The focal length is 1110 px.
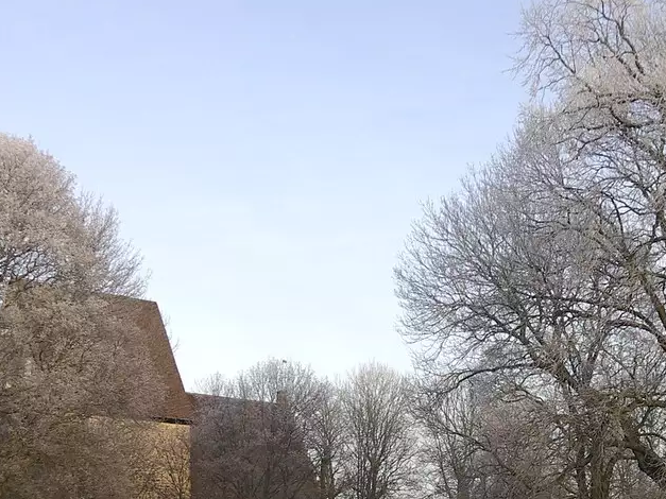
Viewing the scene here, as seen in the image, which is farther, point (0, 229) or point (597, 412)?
point (0, 229)

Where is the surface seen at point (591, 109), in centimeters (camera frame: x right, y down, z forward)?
(501, -270, 2142)

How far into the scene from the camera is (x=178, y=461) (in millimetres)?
49429

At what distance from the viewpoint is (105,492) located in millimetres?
26180

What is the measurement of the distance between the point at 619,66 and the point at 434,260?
979cm

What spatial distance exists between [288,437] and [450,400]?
16836 millimetres

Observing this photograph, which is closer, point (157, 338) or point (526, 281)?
point (526, 281)

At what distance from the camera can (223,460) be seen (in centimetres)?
5053

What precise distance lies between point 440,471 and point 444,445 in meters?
3.88

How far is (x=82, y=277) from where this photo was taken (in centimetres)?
2642

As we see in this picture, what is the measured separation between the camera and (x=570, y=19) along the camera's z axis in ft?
77.1

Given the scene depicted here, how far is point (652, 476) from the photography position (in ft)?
79.4

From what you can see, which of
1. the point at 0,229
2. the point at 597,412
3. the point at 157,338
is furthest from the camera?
the point at 157,338

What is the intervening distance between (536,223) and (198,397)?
123 ft

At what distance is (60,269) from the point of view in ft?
85.4

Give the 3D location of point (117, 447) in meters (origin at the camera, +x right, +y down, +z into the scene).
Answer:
(-5.13, 4.77, 26.88)

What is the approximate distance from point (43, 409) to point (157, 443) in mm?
18871

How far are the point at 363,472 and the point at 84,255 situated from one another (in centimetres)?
3769

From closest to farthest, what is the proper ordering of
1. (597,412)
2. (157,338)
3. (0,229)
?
(597,412), (0,229), (157,338)

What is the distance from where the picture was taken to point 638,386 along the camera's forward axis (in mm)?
21727

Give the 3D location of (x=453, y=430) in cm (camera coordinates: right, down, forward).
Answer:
(345, 519, 3128)

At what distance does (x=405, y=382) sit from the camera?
2374 inches
